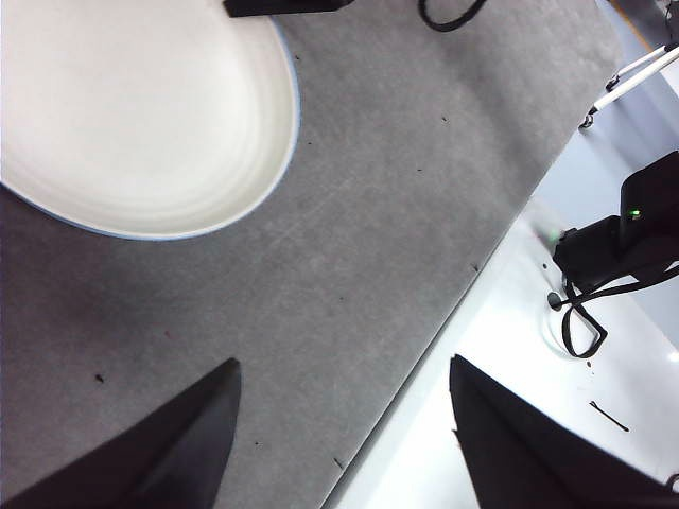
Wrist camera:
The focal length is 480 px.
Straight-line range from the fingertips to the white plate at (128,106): 25.0 centimetres.
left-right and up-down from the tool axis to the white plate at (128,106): 13.5 centimetres to the left, then 5.3 centimetres up.
